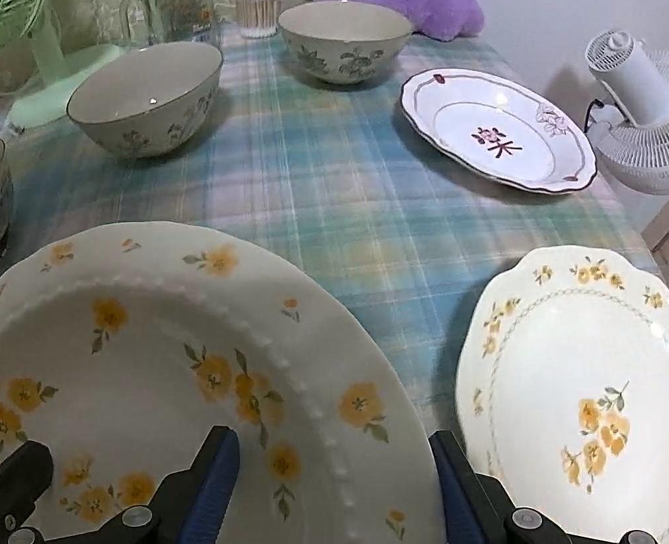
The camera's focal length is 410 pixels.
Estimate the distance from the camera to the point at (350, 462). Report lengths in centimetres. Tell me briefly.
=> Close to 9.5 cm.
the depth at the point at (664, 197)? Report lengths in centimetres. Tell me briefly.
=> Looks like 93.0 cm.
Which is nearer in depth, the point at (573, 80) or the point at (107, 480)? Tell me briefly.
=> Looks like the point at (107, 480).
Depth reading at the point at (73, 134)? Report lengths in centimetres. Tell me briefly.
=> 34.0 cm or so.
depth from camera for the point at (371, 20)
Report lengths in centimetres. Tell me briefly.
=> About 36.5 cm.
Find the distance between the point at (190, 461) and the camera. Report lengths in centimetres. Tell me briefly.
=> About 11.8 cm.
